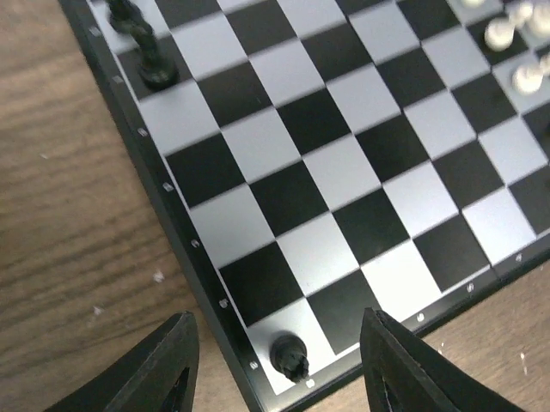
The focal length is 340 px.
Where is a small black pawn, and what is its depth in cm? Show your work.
Position in the image: (287, 352)
Edge pixels: (285, 335), (292, 381)
Span in the image = sqrt((292 - 285)^2 + (381 - 335)^2) = 47 px
True span ≈ 2.1 cm
Distance from the camera = focal length * true span / span in the image = 340 * 2.1 / 47 = 15.2 cm
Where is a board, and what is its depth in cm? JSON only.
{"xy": [340, 159], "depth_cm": 17.7}
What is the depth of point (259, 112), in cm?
17.8
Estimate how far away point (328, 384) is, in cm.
15.8
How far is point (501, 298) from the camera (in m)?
0.19
